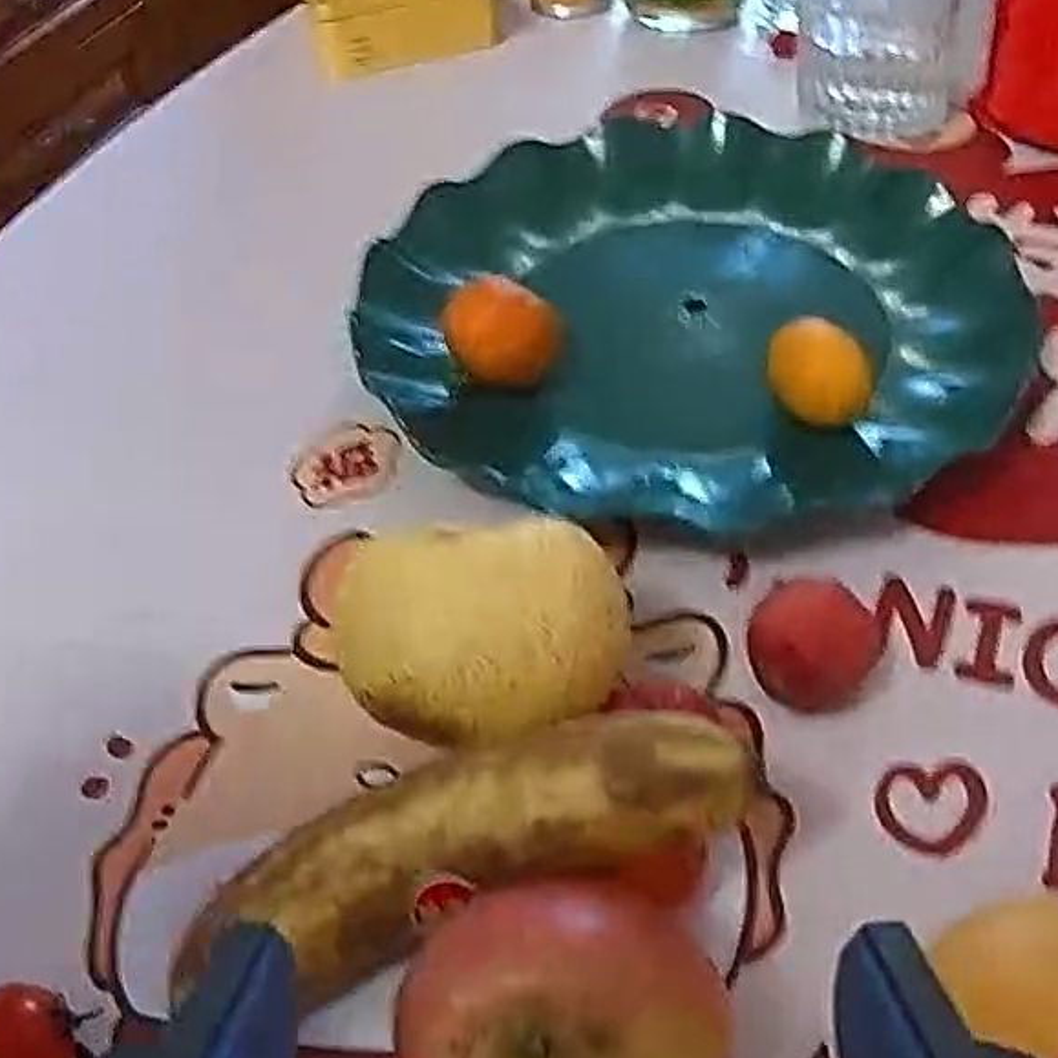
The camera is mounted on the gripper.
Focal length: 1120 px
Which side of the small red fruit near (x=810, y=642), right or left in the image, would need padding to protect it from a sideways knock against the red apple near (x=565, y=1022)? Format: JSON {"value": "left"}
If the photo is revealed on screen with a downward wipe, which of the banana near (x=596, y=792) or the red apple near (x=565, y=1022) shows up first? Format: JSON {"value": "the banana"}
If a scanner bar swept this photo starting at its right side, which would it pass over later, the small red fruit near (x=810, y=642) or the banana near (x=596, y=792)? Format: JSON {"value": "the banana"}
